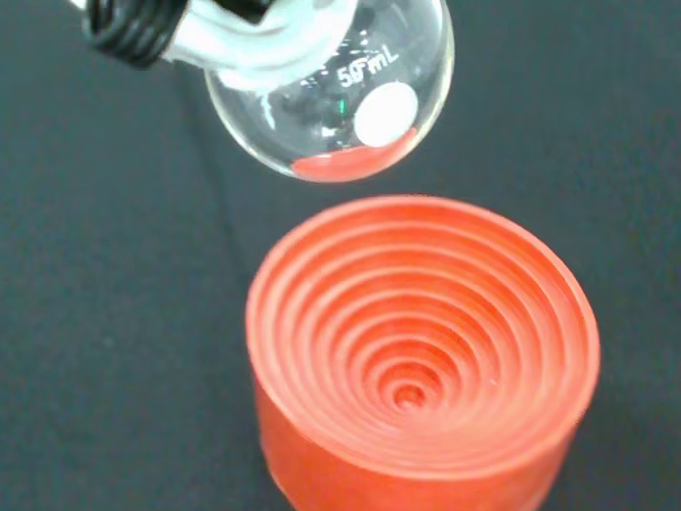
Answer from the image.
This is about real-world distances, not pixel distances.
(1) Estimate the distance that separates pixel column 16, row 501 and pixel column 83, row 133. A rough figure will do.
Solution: 6 inches
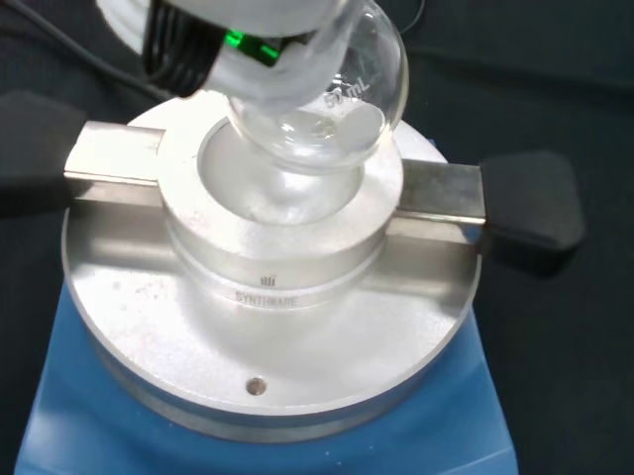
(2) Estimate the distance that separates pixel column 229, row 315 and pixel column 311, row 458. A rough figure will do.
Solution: 2 inches
